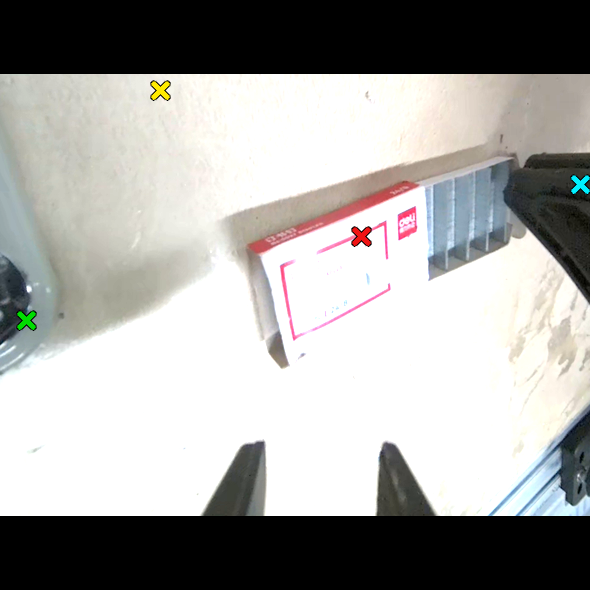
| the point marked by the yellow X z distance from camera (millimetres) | 104 |
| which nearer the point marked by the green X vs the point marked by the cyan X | point marked by the green X |
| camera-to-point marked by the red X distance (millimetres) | 136 |
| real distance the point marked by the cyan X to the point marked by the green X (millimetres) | 175 |
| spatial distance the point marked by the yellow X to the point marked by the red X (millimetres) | 73 |
